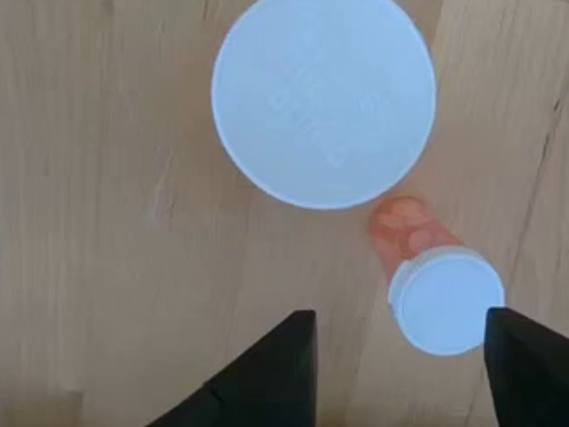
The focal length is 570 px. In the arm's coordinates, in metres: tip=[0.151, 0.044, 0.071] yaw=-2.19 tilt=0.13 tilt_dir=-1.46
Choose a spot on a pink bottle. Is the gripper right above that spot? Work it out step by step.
Pink bottle: pixel (447, 289)
Spot straight below the gripper: (387, 288)
Error right in the picture ≈ 0.014 m
Error up in the picture ≈ 0.000 m
Picture right, in the arm's axes = (cos(yaw), sin(yaw)) = (cos(-2.19), sin(-2.19)) = (-0.580, -0.814)
Picture up, in the arm's axes = (-sin(yaw), cos(yaw)) = (0.814, -0.580)
Move = error right × picture right + error up × picture up = 0.014 × (-0.580, -0.814) + 0.000 × (0.814, -0.580) = (-0.008, -0.011) m
New position = tip + move = (0.151, 0.044) + (-0.008, -0.011) = (0.143, 0.033) m
Length of the move = √((-0.008)² + (-0.011)²) = 0.014 m
Lined up (within 0.02 m)? 0.014 < 0.02, so yes
